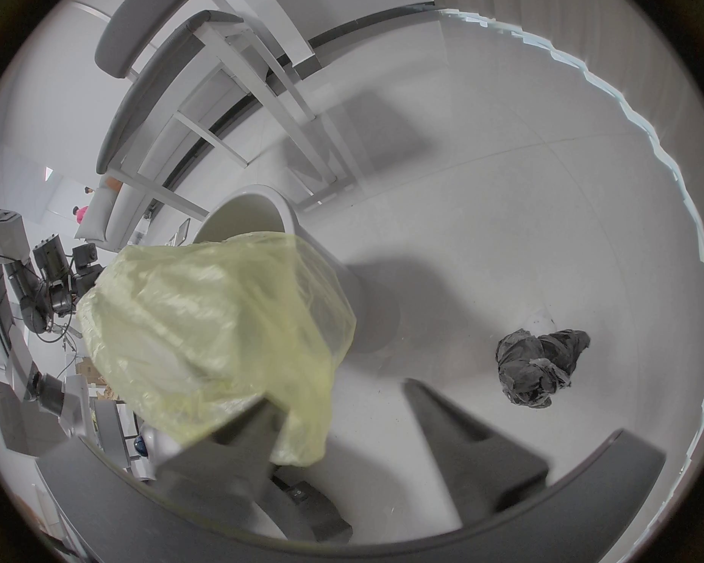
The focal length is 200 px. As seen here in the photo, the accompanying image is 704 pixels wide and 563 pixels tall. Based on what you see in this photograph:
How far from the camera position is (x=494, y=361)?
0.836ft

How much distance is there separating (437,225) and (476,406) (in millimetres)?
318

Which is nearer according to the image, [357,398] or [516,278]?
[516,278]

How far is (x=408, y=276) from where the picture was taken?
0.34 m

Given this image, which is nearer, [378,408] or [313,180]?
[378,408]

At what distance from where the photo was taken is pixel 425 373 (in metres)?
0.29

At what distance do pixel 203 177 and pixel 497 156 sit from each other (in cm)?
135.3

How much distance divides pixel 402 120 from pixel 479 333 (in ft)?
1.75

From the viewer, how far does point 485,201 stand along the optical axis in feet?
1.01

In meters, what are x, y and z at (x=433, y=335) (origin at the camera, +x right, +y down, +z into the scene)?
(0.134, 0.088, 0.302)

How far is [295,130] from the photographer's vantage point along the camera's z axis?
0.31m

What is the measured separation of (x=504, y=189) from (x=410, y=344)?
34.2 cm

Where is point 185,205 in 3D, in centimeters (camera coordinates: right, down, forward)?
(-41.8, -19.4, 38.0)

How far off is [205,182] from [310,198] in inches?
34.14

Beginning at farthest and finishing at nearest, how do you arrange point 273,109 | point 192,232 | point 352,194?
point 192,232
point 352,194
point 273,109

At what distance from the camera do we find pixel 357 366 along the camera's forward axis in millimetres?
340

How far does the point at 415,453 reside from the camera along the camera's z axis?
263mm

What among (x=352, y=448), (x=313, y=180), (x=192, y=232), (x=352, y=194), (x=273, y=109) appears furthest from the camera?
(x=192, y=232)

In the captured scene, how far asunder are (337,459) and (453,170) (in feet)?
2.08

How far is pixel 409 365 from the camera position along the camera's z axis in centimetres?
30.6

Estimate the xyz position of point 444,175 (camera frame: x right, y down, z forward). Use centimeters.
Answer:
(18.9, -21.5, 35.0)

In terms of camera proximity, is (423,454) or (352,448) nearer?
(423,454)

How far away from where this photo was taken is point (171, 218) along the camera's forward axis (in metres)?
0.97
